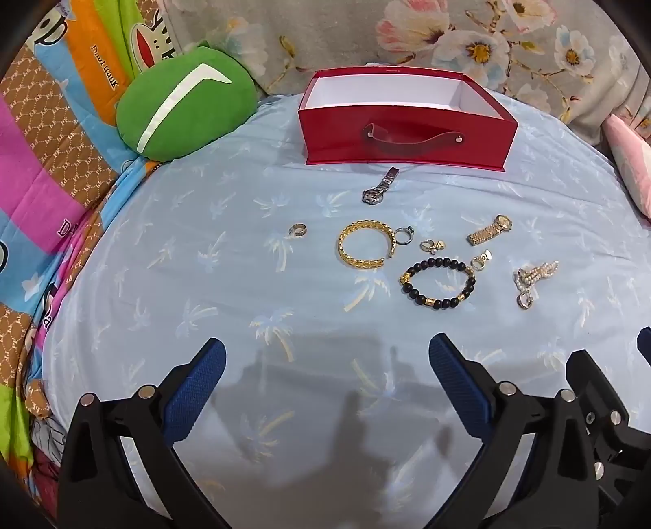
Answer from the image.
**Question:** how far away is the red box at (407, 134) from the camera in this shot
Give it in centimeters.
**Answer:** 30.0 cm

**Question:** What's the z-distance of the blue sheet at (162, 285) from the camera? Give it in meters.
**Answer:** 0.255 m

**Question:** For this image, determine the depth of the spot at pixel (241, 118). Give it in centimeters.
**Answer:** 51.6 cm

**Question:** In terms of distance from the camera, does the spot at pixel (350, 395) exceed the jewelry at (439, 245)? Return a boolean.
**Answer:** False

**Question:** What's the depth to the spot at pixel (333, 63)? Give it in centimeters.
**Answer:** 47.8 cm

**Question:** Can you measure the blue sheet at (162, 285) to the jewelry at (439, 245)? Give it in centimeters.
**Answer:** 31.5 cm

